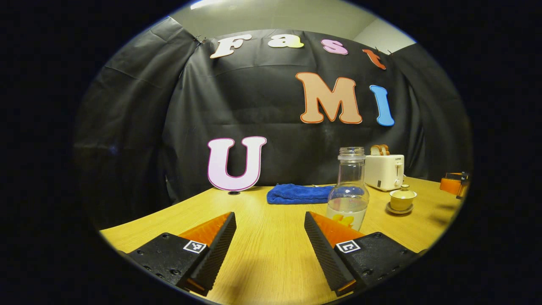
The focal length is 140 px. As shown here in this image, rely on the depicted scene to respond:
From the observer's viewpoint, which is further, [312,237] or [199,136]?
[199,136]

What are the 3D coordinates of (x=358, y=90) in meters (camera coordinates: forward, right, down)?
(0.621, 0.552, -0.461)

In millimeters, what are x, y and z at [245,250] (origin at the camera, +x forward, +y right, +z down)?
(182, -44, 191)

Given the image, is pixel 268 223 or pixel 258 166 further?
pixel 258 166

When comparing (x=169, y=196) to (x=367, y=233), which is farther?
(x=169, y=196)

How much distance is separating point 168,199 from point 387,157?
114.5 cm

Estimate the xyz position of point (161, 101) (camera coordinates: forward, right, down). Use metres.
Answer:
(0.541, -0.636, -0.357)

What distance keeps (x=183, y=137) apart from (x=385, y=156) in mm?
987

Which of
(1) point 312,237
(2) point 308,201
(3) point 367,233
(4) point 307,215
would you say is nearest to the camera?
(1) point 312,237

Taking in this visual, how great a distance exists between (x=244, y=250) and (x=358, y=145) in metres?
0.729

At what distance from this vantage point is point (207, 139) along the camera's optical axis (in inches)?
25.20

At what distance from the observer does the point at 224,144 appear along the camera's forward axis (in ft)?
2.165

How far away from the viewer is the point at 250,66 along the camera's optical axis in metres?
0.625

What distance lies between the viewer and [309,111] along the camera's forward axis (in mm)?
629

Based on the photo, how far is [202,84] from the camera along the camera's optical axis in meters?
0.624

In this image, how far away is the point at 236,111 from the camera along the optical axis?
654mm

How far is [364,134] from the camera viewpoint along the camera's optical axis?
622mm

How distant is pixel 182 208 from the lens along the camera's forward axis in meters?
0.342

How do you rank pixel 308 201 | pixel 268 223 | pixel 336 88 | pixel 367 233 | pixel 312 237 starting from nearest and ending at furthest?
pixel 312 237
pixel 367 233
pixel 268 223
pixel 308 201
pixel 336 88

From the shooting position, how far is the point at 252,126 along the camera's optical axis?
670 mm

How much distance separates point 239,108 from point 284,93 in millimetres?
252

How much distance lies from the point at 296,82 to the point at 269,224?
732mm
